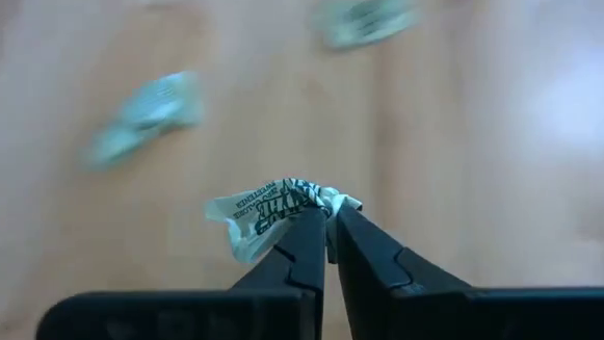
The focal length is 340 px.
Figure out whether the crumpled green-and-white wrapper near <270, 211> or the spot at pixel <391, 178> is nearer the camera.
the crumpled green-and-white wrapper near <270, 211>
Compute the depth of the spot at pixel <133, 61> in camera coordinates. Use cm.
16.4 cm
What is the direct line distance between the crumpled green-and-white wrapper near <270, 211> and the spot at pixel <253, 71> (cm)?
8.7 cm
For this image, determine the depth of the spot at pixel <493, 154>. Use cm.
17.5 cm
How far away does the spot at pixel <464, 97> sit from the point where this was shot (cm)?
18.5 cm
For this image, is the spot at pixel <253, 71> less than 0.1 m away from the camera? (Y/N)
N
